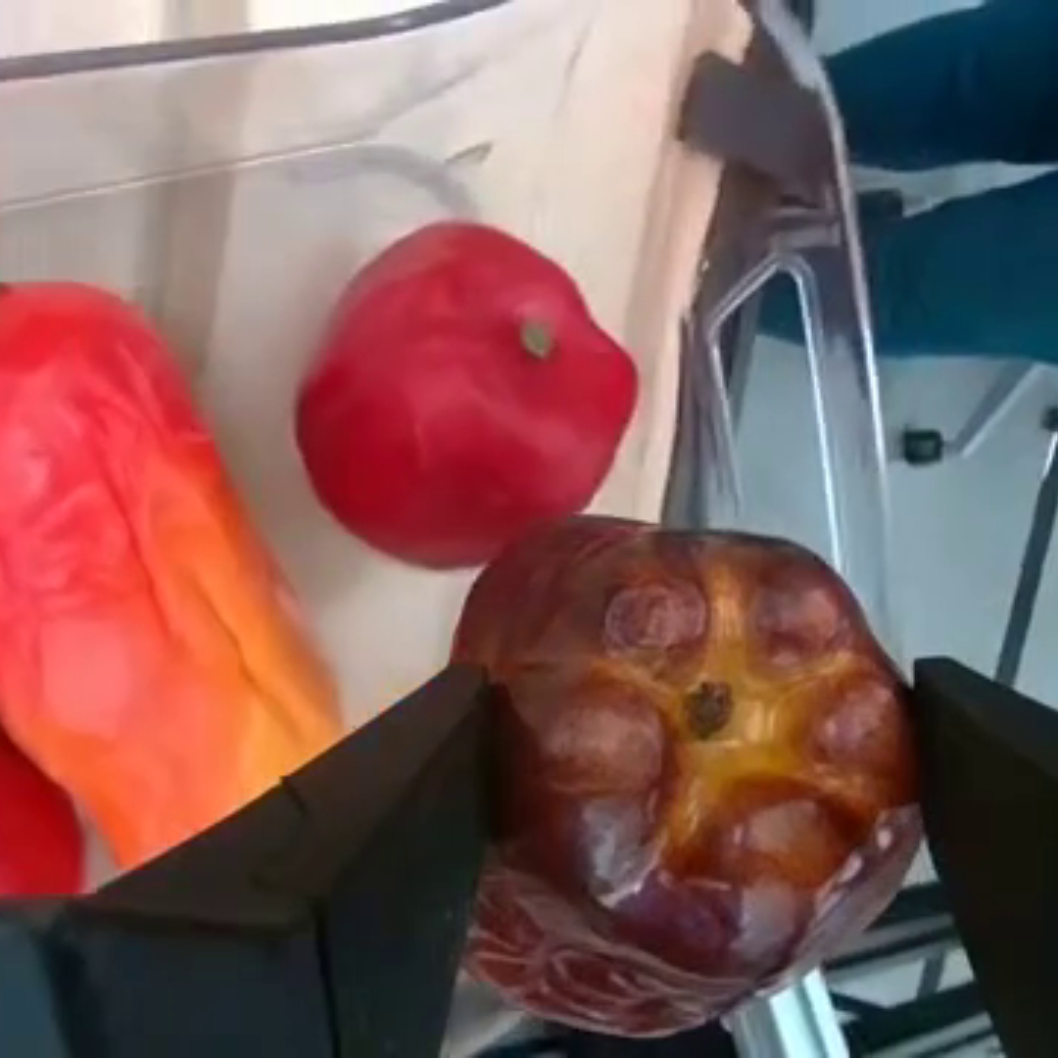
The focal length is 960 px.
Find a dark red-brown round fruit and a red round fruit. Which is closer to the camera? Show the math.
Dark red-brown round fruit: pixel (689, 768), depth: about 9.4 cm
Red round fruit: pixel (462, 395), depth: about 16.9 cm
Compare the depths: 9.4 < 16.9
Answer: dark red-brown round fruit
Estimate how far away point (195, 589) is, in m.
0.157
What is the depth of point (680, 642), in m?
0.099
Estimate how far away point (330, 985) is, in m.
0.060
